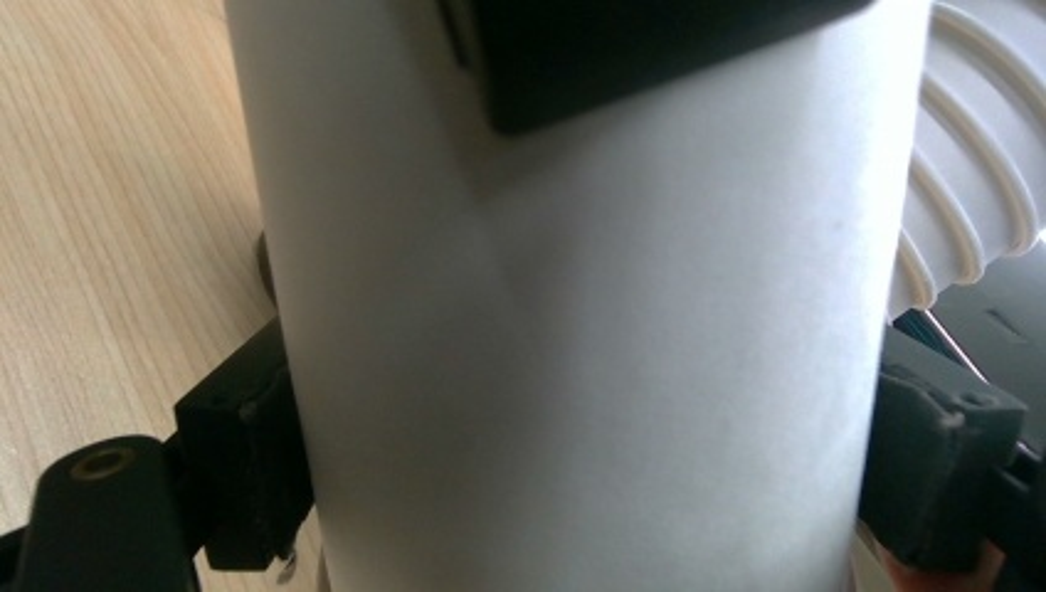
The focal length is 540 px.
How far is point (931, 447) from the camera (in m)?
0.06
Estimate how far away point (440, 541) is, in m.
0.06
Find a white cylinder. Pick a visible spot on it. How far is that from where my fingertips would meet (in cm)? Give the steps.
Where the fingertips would meet: pixel (563, 327), depth ≈ 11.2 cm
White cylinder: pixel (583, 294), depth ≈ 4.7 cm
Forward = object depth - fingertip depth = 4.7 - 11.2 = -6.5 cm
Right of the fingertips ≈ -0.3 cm
Down from the fingertips ≈ -0.7 cm
Distance = √(forward² + right² + down²) = √((-6.5)² + (-0.3)² + (-0.7)²) = 6.5 cm
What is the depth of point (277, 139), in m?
0.05
